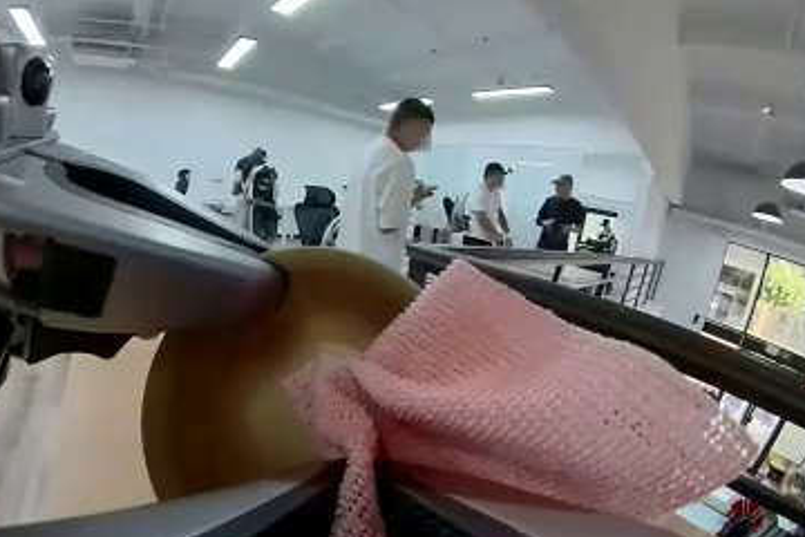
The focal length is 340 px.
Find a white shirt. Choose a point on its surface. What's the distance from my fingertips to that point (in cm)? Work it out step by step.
Where the fingertips would meet: pixel (340, 449), depth ≈ 10.7 cm
White shirt: pixel (376, 204), depth ≈ 139.7 cm
Forward = object depth − fingertip depth = 139.7 − 10.7 = 129.0 cm
Right of the fingertips ≈ 7.0 cm
Down from the fingertips ≈ -41.4 cm
Distance = √(forward² + right² + down²) = √(129.0² + 7.0² + (-41.4)²) = 135.7 cm
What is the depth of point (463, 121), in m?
5.894
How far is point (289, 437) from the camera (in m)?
0.120
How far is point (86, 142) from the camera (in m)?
4.102
